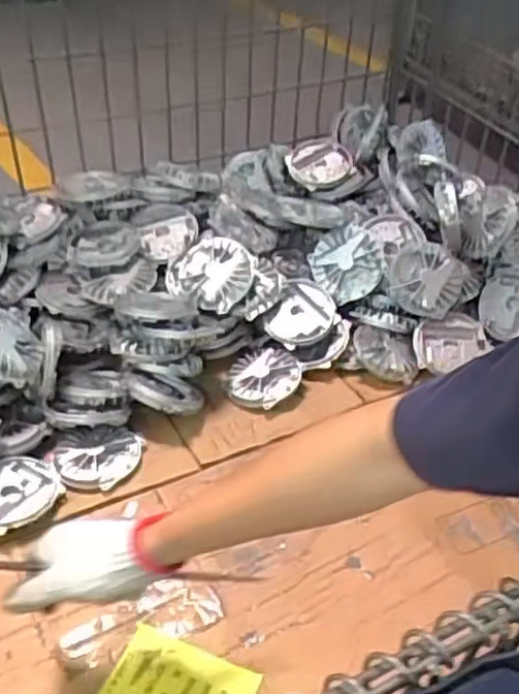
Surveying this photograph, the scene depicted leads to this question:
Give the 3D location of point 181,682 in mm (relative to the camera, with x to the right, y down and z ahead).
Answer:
(-78, 332, 695)

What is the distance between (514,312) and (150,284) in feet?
1.76

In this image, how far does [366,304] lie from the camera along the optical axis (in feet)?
3.45

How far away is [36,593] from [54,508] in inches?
9.35

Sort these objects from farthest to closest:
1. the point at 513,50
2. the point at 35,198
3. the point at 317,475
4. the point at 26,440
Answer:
the point at 513,50 > the point at 35,198 > the point at 26,440 > the point at 317,475

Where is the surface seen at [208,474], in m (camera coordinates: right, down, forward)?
(-0.063, 0.160, 0.893)

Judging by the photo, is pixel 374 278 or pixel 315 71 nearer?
pixel 374 278

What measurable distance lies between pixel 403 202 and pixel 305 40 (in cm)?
36.3

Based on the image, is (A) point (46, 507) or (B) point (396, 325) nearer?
(A) point (46, 507)

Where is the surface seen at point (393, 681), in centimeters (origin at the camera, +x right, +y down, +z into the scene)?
(7.0, 17.4, 36.2)

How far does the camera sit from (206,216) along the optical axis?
1131 millimetres

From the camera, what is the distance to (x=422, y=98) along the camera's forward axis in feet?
4.88

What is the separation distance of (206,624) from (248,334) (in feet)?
1.40

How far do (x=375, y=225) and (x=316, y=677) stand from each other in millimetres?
643

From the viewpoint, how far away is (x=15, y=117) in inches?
53.29

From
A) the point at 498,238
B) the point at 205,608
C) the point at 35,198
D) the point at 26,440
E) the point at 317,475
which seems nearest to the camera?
the point at 317,475

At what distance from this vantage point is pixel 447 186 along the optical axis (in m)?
1.01

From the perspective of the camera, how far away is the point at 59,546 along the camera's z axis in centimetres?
62.4

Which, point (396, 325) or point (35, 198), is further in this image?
point (35, 198)

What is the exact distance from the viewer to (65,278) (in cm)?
110.3

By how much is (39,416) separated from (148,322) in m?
0.19

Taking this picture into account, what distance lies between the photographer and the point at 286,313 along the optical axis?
3.394ft

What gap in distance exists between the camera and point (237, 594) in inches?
30.44
